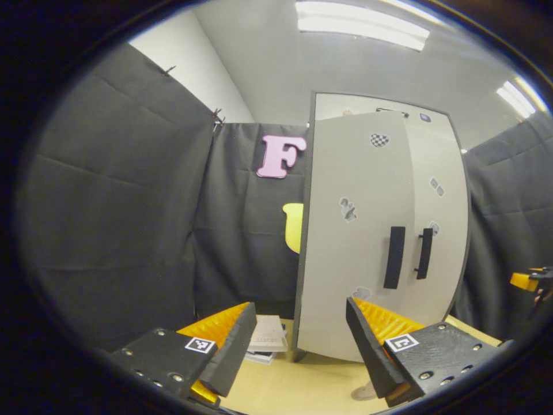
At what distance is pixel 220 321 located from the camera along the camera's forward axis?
0.100m

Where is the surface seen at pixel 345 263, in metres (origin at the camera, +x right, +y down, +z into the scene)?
(0.162, 0.152, 0.395)

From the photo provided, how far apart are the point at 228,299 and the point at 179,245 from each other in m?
0.442

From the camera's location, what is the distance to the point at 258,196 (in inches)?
42.96

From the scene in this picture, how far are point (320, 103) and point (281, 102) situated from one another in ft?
7.067

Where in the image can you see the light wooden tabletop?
(295, 386)

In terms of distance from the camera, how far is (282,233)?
1.038 meters

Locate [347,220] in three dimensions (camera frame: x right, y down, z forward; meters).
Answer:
(0.166, 0.035, 0.411)

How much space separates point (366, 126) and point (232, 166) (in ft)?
2.914

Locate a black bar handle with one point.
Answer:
[395,258]

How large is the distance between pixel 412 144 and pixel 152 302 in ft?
4.056

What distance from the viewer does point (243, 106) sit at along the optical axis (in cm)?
224.1

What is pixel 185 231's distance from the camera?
909 mm

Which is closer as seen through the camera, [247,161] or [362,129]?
[362,129]

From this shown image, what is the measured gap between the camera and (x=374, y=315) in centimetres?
9.1

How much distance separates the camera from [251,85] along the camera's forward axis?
1.939 m

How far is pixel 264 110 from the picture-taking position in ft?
8.182

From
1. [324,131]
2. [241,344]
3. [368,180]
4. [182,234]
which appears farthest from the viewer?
[182,234]

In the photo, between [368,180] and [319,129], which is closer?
[368,180]
